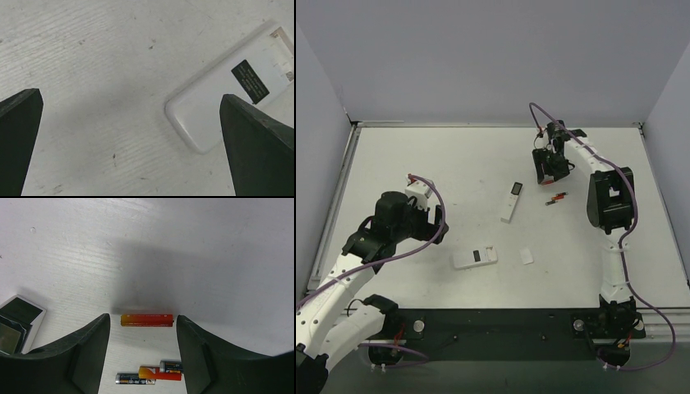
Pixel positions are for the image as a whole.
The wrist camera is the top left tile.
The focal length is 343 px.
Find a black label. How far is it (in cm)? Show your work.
Position in the image: (248, 81)
Edges: (238, 65), (262, 98)
Span in the image = √((262 − 238)² + (98 − 65)²) = 41 px
Physical span ≈ 3.6 cm
Distance from the camera = focal length × physical span / span in the image = 343 × 3.6 / 41 = 30.1 cm
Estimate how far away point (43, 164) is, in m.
0.280
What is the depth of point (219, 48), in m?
0.307
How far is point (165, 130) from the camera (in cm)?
29.6
